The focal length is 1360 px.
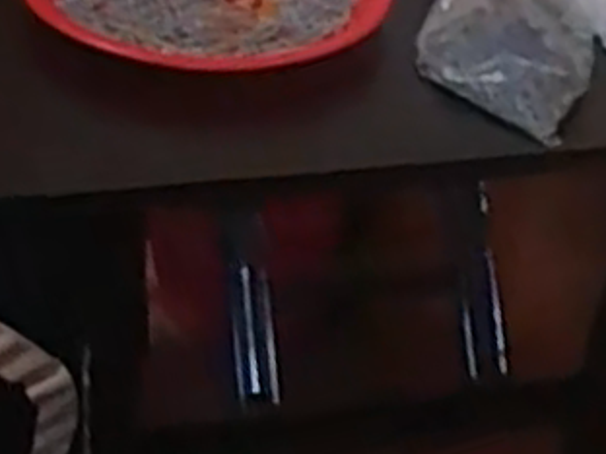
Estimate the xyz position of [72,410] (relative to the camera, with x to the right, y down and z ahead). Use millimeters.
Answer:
(-167, 133, 994)

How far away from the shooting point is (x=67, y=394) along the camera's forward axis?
3.209 ft

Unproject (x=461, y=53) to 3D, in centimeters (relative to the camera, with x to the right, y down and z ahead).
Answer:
(9.8, -10.7, 83.3)

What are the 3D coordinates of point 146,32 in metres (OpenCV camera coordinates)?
(-0.100, -0.124, 0.858)

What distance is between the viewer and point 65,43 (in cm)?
82.9

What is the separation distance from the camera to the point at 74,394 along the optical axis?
982 mm

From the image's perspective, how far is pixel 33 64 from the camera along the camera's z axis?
0.860 meters

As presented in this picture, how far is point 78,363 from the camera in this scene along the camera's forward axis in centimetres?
97.1

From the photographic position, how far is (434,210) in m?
0.886

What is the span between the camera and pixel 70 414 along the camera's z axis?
3.277 ft

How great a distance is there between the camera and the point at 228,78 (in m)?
0.826

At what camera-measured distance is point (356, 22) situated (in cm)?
87.8
